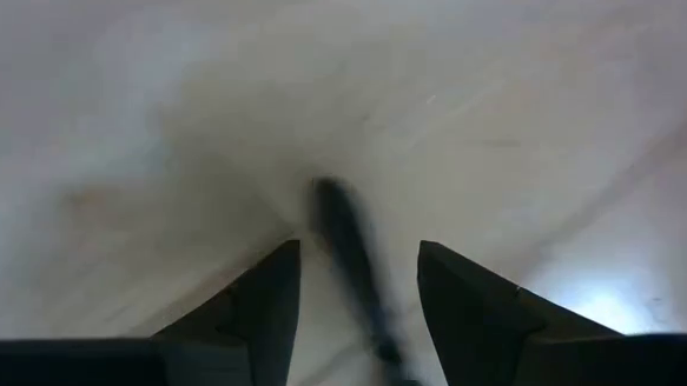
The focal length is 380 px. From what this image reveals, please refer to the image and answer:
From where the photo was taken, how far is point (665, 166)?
5.77 inches

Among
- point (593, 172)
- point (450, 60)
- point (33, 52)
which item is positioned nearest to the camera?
point (33, 52)

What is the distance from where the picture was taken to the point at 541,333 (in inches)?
2.41

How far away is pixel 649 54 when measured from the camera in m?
0.135

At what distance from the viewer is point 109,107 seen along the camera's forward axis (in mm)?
89

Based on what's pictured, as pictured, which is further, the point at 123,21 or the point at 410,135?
the point at 410,135

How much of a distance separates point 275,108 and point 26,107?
57 millimetres

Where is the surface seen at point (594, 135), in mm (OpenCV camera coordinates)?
(86, -20, 134)

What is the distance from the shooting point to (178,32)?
0.091m

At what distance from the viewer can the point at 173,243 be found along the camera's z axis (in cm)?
9.9

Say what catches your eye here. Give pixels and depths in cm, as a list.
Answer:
- thin black stick [350,263]: 11.4 cm

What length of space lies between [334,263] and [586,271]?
3.85 inches

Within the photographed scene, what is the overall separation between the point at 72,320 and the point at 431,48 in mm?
121

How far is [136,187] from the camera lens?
9.4 centimetres

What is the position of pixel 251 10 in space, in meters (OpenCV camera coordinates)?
(-0.023, -0.046, 0.095)

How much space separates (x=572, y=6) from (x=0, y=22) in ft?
0.506

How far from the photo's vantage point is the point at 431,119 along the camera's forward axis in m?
0.115

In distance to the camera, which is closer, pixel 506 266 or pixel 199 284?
pixel 199 284
